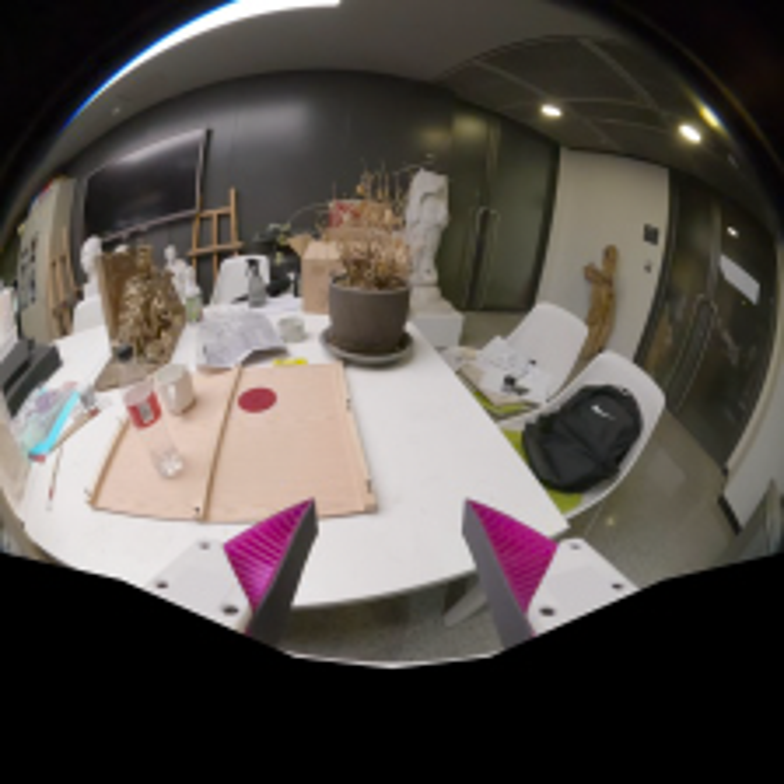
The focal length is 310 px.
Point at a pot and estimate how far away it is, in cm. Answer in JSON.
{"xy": [362, 323], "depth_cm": 75.8}
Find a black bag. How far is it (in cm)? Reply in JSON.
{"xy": [582, 446], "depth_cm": 84.6}
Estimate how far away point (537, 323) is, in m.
1.43
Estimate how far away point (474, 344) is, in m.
2.84
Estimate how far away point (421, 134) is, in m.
2.09
